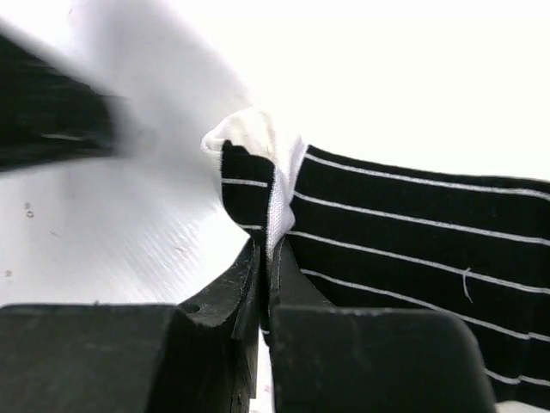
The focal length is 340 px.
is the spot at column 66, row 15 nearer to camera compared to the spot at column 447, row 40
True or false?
false

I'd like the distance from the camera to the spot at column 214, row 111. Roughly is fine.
~6 in

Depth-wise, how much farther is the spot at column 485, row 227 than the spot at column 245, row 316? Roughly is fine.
~2 in

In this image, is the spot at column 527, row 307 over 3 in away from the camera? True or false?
true

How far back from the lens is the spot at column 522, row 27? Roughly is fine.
~5 in

